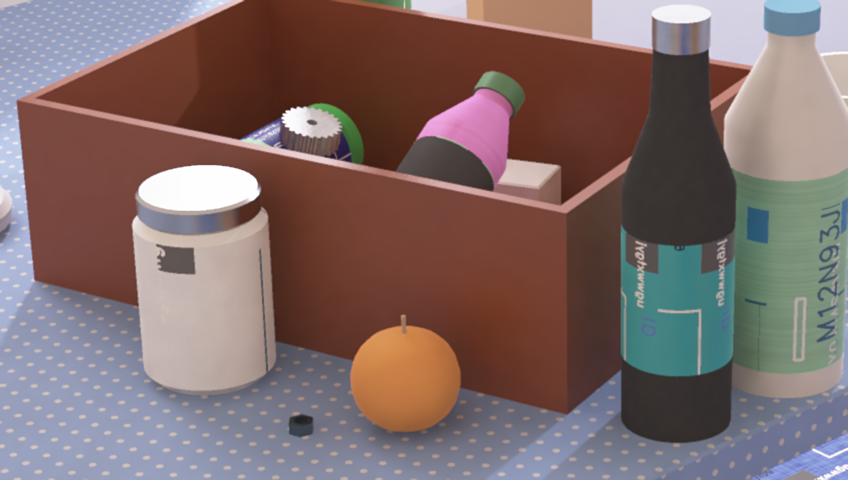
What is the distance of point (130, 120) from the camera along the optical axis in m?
1.448

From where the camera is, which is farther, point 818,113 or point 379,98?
point 379,98

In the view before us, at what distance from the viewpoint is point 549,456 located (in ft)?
4.274

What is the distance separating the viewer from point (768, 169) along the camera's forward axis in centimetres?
130.7

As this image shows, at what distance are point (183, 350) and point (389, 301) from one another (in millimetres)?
119

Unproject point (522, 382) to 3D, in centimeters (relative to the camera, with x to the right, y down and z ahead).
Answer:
(5.4, 7.9, 135.5)

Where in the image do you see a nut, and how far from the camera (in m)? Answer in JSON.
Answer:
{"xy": [301, 425], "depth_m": 1.329}

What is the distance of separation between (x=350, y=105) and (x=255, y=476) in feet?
1.450

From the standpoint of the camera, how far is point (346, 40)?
165.7 centimetres

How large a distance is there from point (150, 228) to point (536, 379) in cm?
22.8

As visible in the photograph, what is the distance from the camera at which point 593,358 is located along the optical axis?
136.1 cm

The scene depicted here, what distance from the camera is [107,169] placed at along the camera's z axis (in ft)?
4.811

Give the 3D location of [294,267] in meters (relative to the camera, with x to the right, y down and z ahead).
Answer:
(-0.075, 0.016, 1.415)

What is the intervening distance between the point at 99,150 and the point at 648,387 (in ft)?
1.232

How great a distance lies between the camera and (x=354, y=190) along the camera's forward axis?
4.496ft

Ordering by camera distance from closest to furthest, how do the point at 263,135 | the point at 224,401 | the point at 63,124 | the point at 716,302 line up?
the point at 716,302 → the point at 224,401 → the point at 63,124 → the point at 263,135

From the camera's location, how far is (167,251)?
4.405ft

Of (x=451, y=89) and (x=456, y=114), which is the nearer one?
(x=456, y=114)
